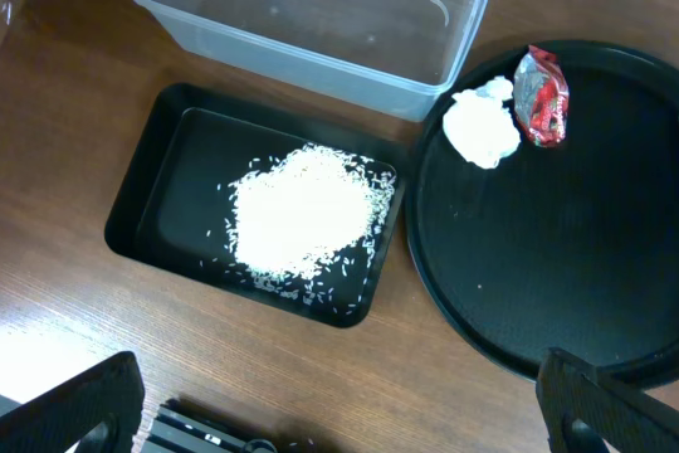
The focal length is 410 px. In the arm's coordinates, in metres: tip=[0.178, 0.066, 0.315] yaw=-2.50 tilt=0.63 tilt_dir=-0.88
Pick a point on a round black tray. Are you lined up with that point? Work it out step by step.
Round black tray: pixel (561, 244)
Where the gripper would land, going straight down: (350, 314)
Offset right in the picture ≈ 0.217 m
Offset up in the picture ≈ 0.073 m
Picture right, in the arm's axes = (cos(yaw), sin(yaw)) = (cos(-2.50), sin(-2.50)) = (-0.801, -0.598)
Picture up, in the arm's axes = (-sin(yaw), cos(yaw)) = (0.598, -0.801)
Move = offset right * picture right + offset up * picture up = 0.217 * (-0.801, -0.598) + 0.073 * (0.598, -0.801) = (-0.130, -0.188) m
Target = tip + move = (0.178, 0.066) + (-0.130, -0.188) = (0.048, -0.122) m
Distance to move = sqrt((-0.130)^2 + (-0.188)^2) = 0.229 m
Lined up (within 0.02 m)? 0.229 >= 0.02, so no
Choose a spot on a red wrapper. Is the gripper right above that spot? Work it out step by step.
Red wrapper: pixel (541, 87)
Where the gripper would land, going straight down: (350, 314)
Offset right in the picture ≈ 0.189 m
Offset up in the picture ≈ 0.227 m
Picture right, in the arm's axes = (cos(yaw), sin(yaw)) = (cos(-2.50), sin(-2.50)) = (-0.801, -0.598)
Picture up, in the arm's axes = (-sin(yaw), cos(yaw)) = (0.598, -0.801)
Move = offset right * picture right + offset up * picture up = 0.189 * (-0.801, -0.598) + 0.227 * (0.598, -0.801) = (-0.016, -0.295) m
Target = tip + move = (0.178, 0.066) + (-0.016, -0.295) = (0.162, -0.229) m
Distance to move = sqrt((-0.016)^2 + (-0.295)^2) = 0.295 m
Lined up (within 0.02 m)? 0.295 >= 0.02, so no
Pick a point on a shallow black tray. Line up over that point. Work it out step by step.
Shallow black tray: pixel (209, 131)
Where the gripper would land, going straight down: (350, 314)
Offset right in the picture ≈ -0.158 m
Offset up in the picture ≈ 0.194 m
Picture right, in the arm's axes = (cos(yaw), sin(yaw)) = (cos(-2.50), sin(-2.50)) = (-0.801, -0.598)
Picture up, in the arm's axes = (-sin(yaw), cos(yaw)) = (0.598, -0.801)
Move = offset right * picture right + offset up * picture up = -0.158 * (-0.801, -0.598) + 0.194 * (0.598, -0.801) = (0.243, -0.061) m
Target = tip + move = (0.178, 0.066) + (0.243, -0.061) = (0.421, 0.005) m
Distance to move = sqrt(0.243^2 + (-0.061)^2) = 0.251 m
Lined up to begin with (within 0.02 m)? 0.251 >= 0.02, so no
